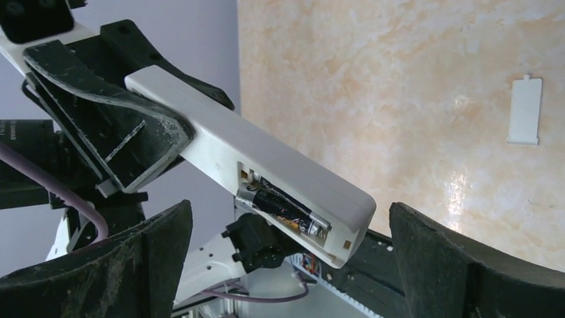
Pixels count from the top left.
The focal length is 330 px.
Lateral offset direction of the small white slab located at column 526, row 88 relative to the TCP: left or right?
The lateral correction needed for the small white slab located at column 526, row 88 is to the right.
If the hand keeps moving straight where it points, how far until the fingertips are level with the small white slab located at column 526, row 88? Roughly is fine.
The approach depth from the fingertips to the small white slab located at column 526, row 88 is about 17 cm.
